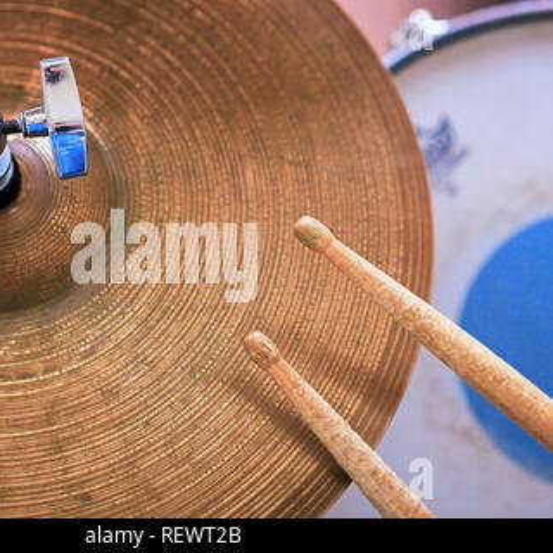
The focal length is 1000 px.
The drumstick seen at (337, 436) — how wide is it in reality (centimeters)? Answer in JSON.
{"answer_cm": 1.5}
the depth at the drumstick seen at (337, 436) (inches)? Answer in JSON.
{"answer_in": 18.2}
